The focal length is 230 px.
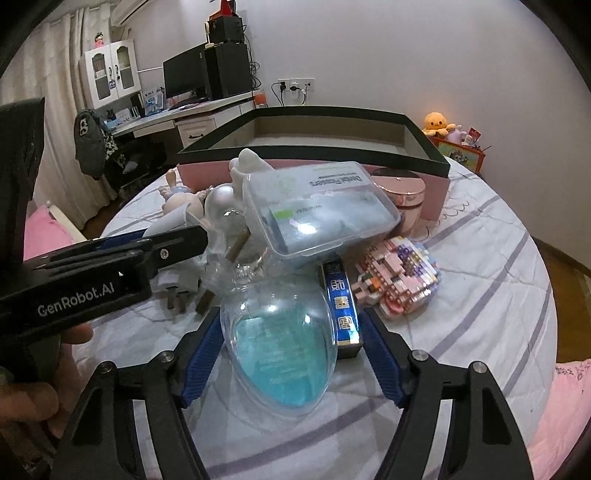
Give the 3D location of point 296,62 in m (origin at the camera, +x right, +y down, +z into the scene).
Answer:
(0.037, -1.197, 1.057)

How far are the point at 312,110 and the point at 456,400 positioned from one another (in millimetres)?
427

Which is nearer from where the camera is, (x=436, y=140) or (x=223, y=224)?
(x=223, y=224)

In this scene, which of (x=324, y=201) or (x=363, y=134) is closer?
(x=324, y=201)

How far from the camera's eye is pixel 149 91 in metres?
1.508

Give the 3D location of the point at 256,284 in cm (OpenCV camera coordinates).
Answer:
(-2.1, 1.9, 13.9)

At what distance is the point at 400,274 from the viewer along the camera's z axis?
126mm

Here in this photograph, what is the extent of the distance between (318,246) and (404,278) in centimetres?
5.6

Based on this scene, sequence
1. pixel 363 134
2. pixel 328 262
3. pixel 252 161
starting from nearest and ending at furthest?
pixel 328 262
pixel 252 161
pixel 363 134

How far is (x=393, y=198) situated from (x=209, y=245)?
13.0 centimetres

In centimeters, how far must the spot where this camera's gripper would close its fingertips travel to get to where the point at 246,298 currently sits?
2.9

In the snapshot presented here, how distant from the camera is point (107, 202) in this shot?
1867 millimetres

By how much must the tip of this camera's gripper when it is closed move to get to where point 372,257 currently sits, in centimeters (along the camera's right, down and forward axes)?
(5.2, -3.4, 1.1)

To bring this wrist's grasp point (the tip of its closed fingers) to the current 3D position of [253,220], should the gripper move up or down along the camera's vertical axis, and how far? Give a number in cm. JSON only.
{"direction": "up", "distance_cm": 5.6}

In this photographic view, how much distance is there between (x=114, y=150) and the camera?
123.8 cm

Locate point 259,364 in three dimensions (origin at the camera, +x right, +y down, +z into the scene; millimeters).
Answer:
(-15, 53, 99)

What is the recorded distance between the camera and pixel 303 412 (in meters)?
0.092

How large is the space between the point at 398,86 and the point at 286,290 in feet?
4.654

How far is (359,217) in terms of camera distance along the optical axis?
13.3cm

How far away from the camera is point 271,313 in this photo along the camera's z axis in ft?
0.394

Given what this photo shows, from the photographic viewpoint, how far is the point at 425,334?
0.114 metres

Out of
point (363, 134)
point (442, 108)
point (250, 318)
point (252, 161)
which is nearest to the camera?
point (250, 318)

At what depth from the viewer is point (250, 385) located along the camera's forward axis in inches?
3.82

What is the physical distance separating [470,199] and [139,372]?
336 millimetres

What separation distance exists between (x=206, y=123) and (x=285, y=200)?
1.202 meters

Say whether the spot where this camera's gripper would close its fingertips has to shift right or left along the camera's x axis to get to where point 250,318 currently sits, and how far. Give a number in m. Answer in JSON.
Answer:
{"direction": "left", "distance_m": 0.023}

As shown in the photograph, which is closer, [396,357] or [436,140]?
[396,357]
